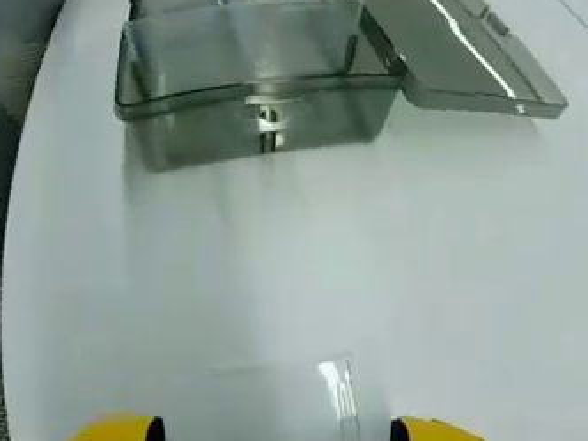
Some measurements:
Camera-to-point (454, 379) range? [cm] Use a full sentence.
The distance from the camera to point (454, 379) comes out to 12.9 centimeters.

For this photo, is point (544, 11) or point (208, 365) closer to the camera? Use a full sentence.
Between point (208, 365) and point (544, 11), the nearer to the camera turns out to be point (208, 365).

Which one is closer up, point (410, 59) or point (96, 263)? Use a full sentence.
When point (410, 59) and point (96, 263) are compared by distance to the camera, the closer is point (96, 263).

